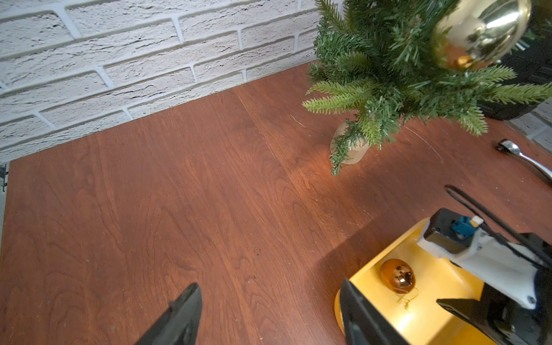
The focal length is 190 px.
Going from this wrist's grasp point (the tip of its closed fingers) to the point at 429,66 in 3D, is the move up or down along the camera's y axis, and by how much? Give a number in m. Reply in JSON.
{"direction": "up", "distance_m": 0.150}

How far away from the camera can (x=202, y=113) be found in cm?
48.1

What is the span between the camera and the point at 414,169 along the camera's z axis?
429 millimetres

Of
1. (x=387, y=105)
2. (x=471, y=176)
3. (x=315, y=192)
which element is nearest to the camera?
(x=387, y=105)

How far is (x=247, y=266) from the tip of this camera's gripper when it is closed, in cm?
25.7

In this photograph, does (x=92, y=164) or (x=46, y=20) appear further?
(x=92, y=164)

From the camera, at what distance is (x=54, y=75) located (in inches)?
14.16

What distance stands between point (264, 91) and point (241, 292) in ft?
1.464

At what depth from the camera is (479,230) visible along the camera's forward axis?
23.1 cm

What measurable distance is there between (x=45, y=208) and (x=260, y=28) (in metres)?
0.578

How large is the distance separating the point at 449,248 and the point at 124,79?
635 mm

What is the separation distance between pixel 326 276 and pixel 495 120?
598 millimetres

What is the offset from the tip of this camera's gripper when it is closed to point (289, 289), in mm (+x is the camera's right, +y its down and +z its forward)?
(28, 121, 224)

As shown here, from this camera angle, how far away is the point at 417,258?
1.128 ft

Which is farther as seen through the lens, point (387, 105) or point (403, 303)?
point (403, 303)

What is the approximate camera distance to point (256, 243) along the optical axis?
0.349m

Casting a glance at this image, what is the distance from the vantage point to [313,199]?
390 mm

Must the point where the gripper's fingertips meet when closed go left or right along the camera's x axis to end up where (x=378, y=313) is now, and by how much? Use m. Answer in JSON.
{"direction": "right", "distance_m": 0.040}

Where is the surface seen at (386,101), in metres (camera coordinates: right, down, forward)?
(0.134, -0.084, 0.227)

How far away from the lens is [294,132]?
0.466 metres

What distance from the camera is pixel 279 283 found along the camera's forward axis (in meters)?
0.322

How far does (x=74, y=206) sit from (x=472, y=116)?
65.0cm

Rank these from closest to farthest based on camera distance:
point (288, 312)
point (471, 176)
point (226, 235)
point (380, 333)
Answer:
point (380, 333)
point (288, 312)
point (226, 235)
point (471, 176)

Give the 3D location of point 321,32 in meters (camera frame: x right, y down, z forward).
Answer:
(0.074, -0.205, 0.291)

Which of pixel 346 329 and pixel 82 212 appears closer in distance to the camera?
pixel 346 329

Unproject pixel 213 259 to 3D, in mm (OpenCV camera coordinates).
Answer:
(-100, 132, 333)

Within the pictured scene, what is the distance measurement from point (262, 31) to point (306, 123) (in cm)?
24.6
